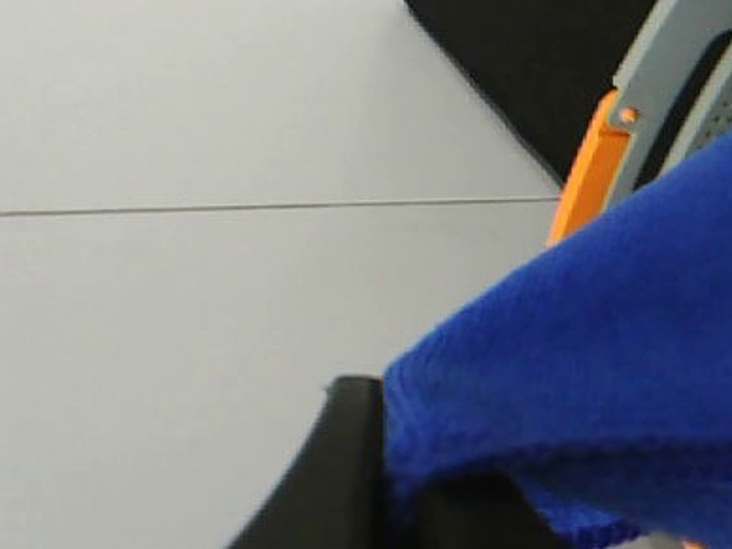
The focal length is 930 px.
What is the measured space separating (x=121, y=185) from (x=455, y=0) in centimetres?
44.0

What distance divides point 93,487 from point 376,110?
510 millimetres

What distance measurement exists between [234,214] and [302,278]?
0.284ft

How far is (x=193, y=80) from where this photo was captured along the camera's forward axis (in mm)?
893

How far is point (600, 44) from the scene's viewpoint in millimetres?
778

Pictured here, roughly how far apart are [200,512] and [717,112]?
0.367 m

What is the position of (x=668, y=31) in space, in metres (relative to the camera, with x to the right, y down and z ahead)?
(0.155, -0.125, 0.468)

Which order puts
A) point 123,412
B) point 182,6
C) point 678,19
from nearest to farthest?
1. point 678,19
2. point 123,412
3. point 182,6

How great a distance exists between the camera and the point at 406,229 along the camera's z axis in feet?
2.610

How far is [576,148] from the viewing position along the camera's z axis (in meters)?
0.820

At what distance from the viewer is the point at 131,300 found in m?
0.655

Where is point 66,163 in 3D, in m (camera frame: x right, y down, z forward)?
(-0.241, -0.090, 0.753)

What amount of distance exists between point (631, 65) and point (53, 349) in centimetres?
39.4

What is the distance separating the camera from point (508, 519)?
0.085 metres

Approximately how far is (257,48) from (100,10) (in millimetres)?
163

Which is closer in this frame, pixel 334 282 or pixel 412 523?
pixel 412 523

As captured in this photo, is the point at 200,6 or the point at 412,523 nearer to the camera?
the point at 412,523

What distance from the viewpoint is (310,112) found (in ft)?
2.951

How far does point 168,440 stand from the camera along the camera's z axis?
576 mm

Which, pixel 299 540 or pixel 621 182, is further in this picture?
pixel 621 182

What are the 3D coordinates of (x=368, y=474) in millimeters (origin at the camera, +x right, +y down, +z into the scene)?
(0, 20, 93)

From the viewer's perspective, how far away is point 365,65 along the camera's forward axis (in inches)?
39.25

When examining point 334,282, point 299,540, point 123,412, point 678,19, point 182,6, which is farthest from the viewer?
point 182,6
